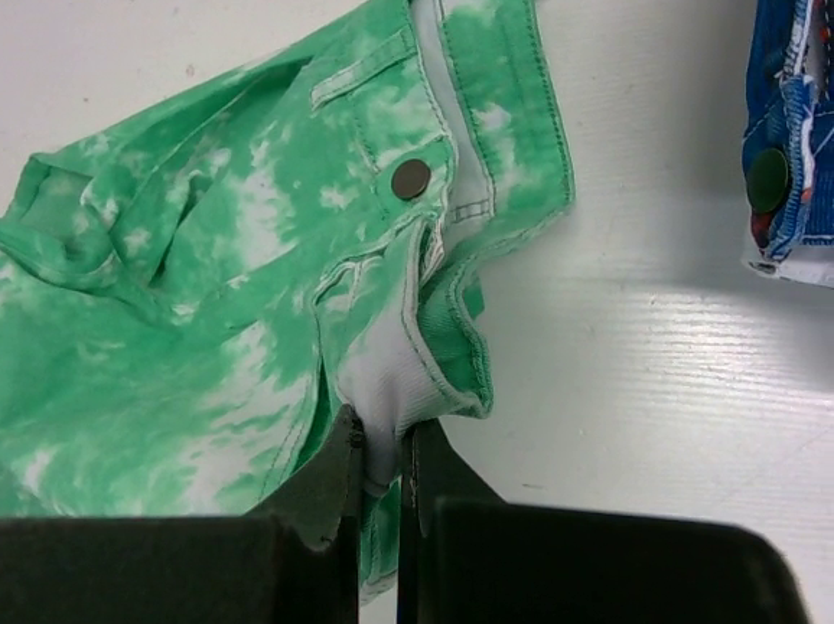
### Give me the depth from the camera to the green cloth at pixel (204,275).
33.1 cm.

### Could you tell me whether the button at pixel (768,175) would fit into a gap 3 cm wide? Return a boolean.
True

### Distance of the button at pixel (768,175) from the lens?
18.4 cm.

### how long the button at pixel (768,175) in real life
2.1 cm.

